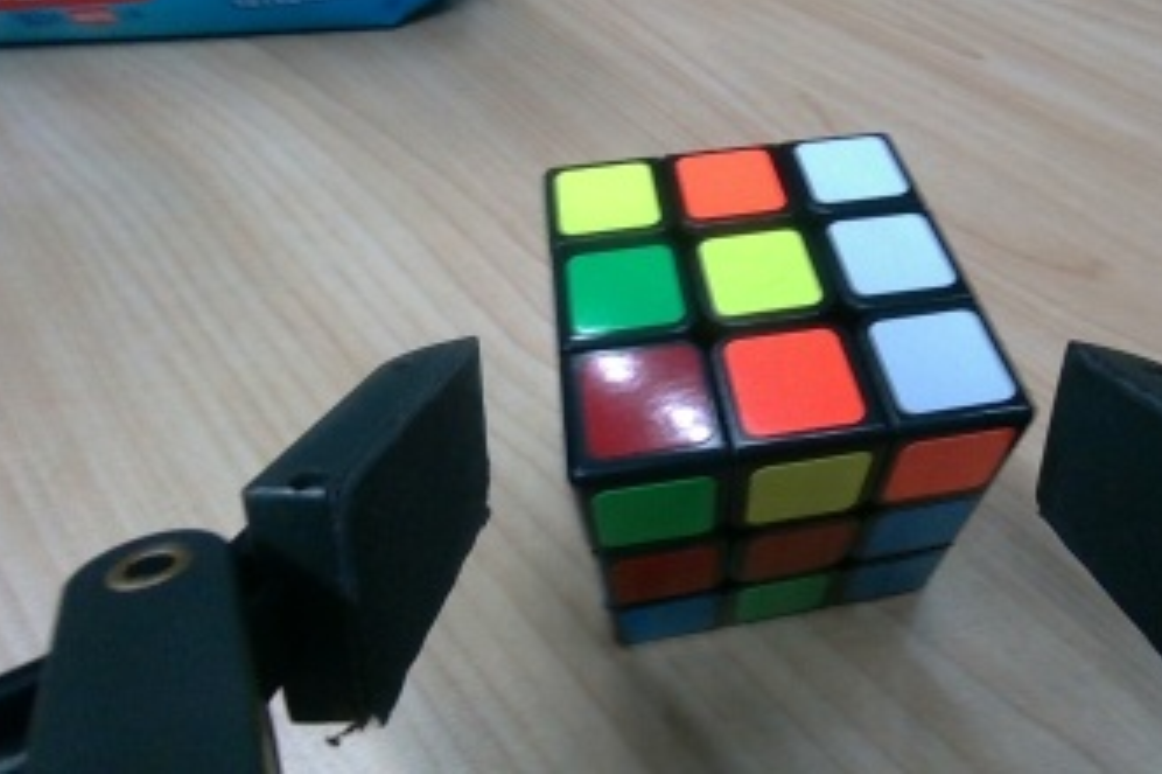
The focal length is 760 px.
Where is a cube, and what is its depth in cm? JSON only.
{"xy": [771, 369], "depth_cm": 8.9}
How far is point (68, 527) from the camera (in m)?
0.14
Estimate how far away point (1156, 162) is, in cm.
20.7
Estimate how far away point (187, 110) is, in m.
0.22
